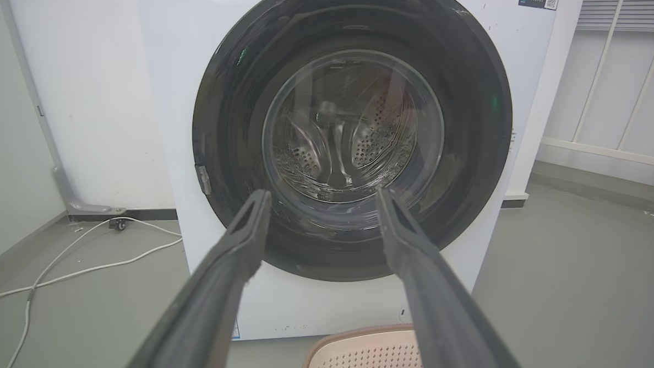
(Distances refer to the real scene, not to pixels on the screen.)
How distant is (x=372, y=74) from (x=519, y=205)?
4.048ft

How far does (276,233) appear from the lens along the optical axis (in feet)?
1.550

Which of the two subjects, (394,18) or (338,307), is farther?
(338,307)

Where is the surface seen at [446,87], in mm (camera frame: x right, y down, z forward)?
(180, -146, 403)

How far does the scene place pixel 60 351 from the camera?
61.2cm

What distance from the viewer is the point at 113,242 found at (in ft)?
3.281

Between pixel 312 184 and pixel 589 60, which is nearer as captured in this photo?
pixel 312 184

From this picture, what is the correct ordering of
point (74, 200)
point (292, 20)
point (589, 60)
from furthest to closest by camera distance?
1. point (589, 60)
2. point (74, 200)
3. point (292, 20)

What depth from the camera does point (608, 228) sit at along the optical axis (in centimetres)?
109.1

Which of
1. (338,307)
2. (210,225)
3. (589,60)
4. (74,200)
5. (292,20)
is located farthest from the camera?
(589,60)

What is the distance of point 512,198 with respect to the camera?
1.245 metres

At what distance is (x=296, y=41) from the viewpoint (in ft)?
1.185

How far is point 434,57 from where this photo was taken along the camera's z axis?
14.97 inches

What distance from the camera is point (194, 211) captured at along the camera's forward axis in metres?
0.470

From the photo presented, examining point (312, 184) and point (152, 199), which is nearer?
point (312, 184)

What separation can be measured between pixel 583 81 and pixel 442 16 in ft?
5.326

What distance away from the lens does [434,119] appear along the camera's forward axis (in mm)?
461

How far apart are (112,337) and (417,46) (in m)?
0.922

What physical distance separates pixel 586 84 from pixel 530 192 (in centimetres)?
65.2

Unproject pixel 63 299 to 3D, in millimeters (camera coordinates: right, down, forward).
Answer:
(-761, 335, 751)

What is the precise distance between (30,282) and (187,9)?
1.015m

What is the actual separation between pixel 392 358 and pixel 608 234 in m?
1.153

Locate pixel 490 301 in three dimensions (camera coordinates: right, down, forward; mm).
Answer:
(479, 343, 781)
